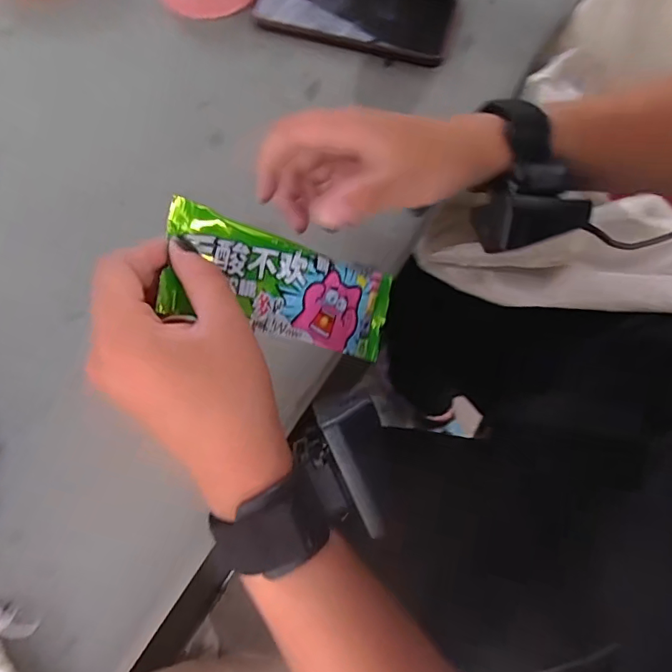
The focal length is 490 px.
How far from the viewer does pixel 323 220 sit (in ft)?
0.838

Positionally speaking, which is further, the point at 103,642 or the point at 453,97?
the point at 453,97

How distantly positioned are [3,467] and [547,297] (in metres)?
0.418

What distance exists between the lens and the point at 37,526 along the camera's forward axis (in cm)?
30.6

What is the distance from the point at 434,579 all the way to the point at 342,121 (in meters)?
0.306

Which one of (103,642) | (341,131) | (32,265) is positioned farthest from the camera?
(32,265)

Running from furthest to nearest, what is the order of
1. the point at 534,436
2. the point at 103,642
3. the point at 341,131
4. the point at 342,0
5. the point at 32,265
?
the point at 342,0, the point at 32,265, the point at 534,436, the point at 103,642, the point at 341,131

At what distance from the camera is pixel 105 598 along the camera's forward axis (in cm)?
29.8

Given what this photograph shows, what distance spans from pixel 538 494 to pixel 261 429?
0.699ft

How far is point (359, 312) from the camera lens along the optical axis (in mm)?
314

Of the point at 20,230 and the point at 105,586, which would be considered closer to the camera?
the point at 105,586

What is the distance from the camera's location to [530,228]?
0.273 m

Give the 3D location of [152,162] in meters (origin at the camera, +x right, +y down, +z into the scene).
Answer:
(-0.161, -0.153, 0.440)

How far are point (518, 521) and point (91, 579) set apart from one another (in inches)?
10.47

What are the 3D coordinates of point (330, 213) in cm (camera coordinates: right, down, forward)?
(-0.3, -6.3, 25.4)

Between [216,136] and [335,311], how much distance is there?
233 mm

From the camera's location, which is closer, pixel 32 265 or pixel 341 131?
pixel 341 131

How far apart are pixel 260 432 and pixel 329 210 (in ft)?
0.381

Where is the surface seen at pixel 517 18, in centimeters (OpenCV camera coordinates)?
(16.1, -28.0, 42.4)

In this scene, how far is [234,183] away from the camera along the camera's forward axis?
0.437 meters

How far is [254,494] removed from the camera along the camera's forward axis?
21.2 cm

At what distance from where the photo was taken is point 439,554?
13.62 inches

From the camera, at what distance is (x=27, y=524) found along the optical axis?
1.006ft
